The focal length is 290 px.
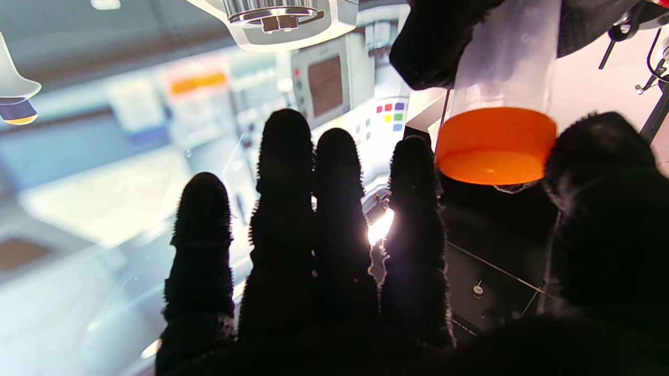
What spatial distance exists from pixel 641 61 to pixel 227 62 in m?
3.488

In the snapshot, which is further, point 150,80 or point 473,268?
point 473,268

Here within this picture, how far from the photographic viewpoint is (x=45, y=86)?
1.368 ft

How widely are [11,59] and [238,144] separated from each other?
1.280 ft

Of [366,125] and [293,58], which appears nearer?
[293,58]

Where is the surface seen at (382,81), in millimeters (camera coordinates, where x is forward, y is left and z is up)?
(1207, -210, 454)

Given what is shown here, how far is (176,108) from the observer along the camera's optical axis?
22.18 inches

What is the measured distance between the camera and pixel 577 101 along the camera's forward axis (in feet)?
9.150

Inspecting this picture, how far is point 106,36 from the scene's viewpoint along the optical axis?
0.450m

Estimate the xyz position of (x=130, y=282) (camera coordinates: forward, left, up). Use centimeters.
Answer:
(60.5, 43.2, -19.9)

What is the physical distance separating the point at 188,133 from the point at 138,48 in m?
0.172

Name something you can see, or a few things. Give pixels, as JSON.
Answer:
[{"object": "cap", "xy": [493, 143]}]

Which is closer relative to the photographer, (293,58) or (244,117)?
(244,117)

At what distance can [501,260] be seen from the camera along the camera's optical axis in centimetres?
318.5

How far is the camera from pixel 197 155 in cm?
62.8

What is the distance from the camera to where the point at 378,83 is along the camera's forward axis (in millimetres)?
1192

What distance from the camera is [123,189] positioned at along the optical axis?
539 mm

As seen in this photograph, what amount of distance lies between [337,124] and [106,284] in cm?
80.3
